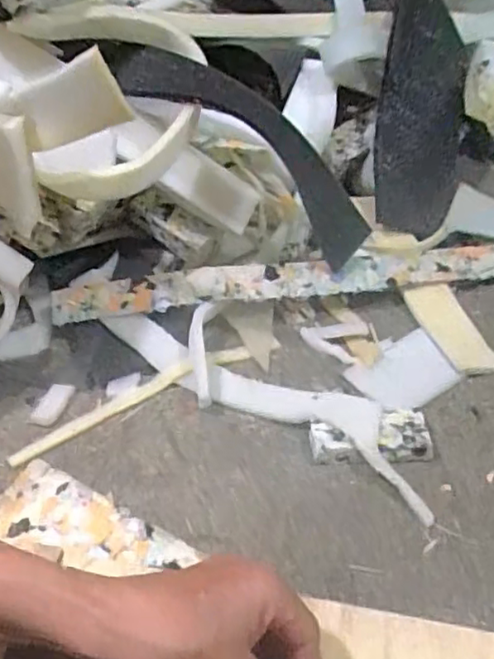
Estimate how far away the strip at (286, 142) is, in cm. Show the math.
Edge pixels: (101, 42), (354, 254)
Physical span ≈ 35.8 cm
Span in pixels = sqrt((354 - 101)^2 + (254 - 42)^2) = 330 px
Focal length ≈ 640 px
Depth = focal length * physical span / span in pixels = 640 * 35.8 / 330 = 69.4 cm
